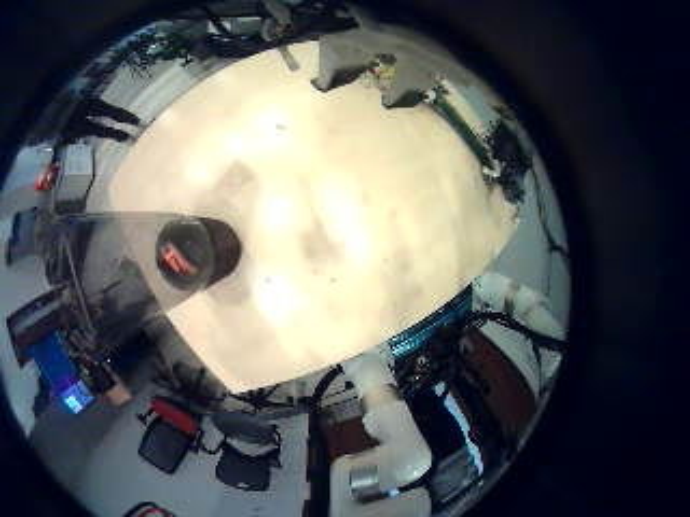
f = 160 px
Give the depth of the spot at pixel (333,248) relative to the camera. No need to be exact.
approximately 27 centimetres
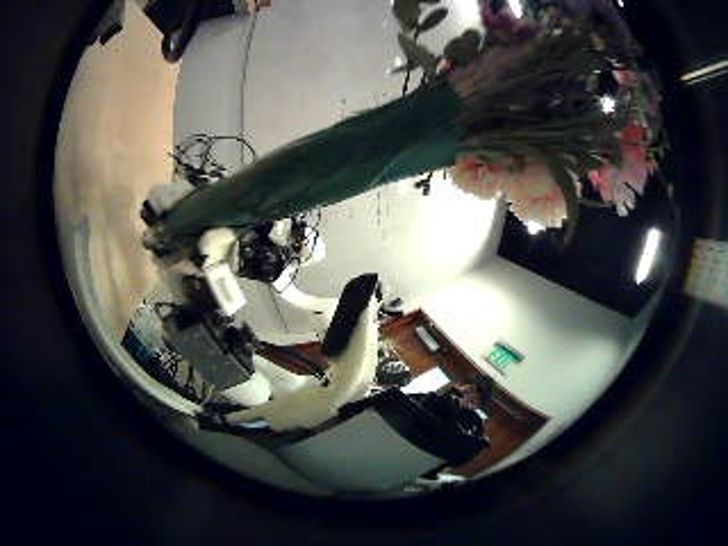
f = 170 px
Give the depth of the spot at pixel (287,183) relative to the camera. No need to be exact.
approximately 7 centimetres
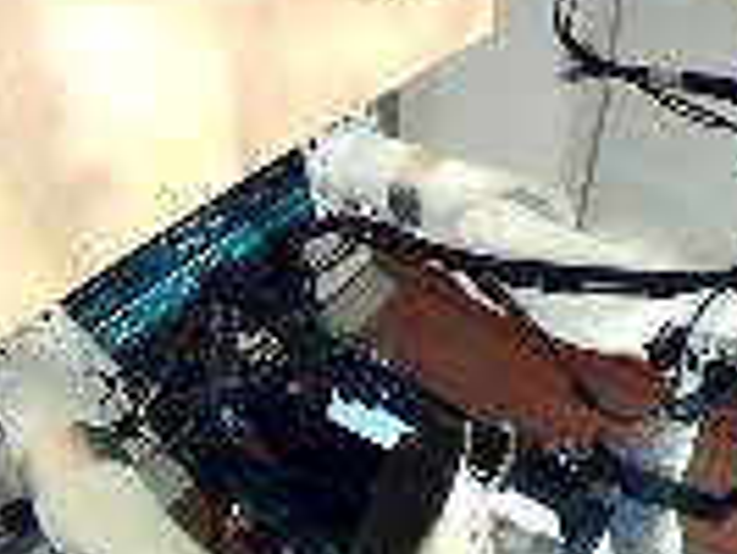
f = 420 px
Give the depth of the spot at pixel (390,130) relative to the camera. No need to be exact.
approximately 167 centimetres
